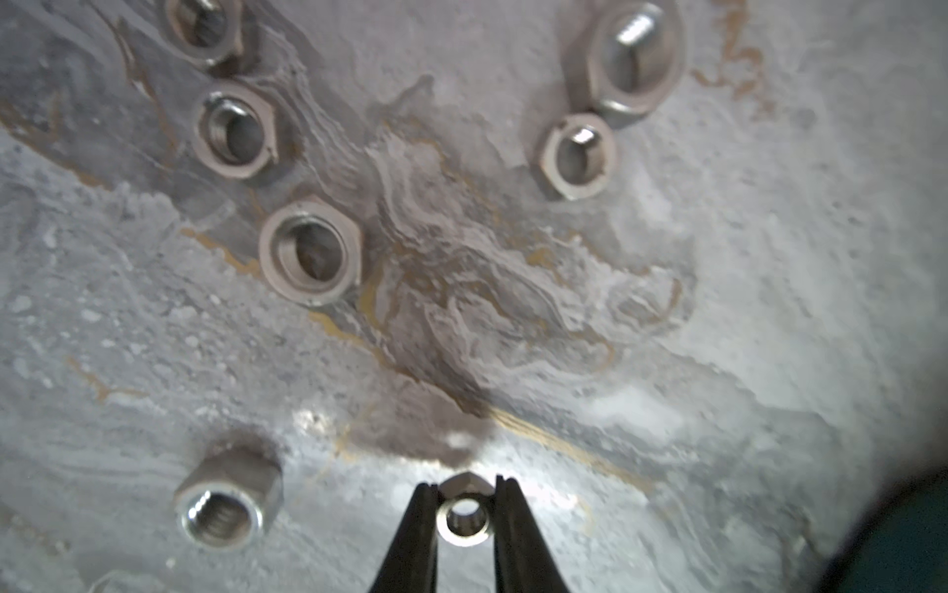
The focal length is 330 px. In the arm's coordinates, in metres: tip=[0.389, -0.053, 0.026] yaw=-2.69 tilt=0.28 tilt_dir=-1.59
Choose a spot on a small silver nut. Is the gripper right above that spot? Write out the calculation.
Small silver nut: pixel (462, 518)
Where the gripper would land: (465, 491)
Offset right in the picture ≈ -0.001 m
Offset up in the picture ≈ -0.007 m
Picture right, in the arm's axes = (cos(yaw), sin(yaw)) = (cos(-2.69), sin(-2.69)) = (-0.900, -0.436)
Picture up, in the arm's axes = (-sin(yaw), cos(yaw)) = (0.436, -0.900)
Move = offset right × picture right + offset up × picture up = -0.001 × (-0.900, -0.436) + (-0.007) × (0.436, -0.900) = (-0.002, 0.007) m
Target = tip + move = (0.389, -0.053) + (-0.002, 0.007) = (0.387, -0.046) m
Length of the move = √((-0.002)² + 0.007²) = 0.007 m
Lined up (within 0.02 m)? 0.007 < 0.02, so yes
